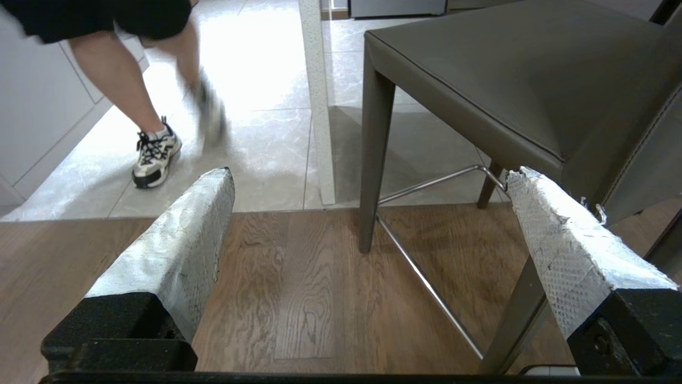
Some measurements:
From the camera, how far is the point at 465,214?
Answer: That's 99.0 cm.
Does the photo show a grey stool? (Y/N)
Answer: Y
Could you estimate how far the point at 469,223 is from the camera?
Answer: Estimated at 96.8 cm.
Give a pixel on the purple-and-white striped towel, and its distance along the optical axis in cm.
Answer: No purple-and-white striped towel in view, so I can't say.
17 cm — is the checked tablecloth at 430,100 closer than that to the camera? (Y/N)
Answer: I don't see any checked tablecloth in this image.
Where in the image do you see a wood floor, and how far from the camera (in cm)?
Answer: 298,287, 83.9 cm
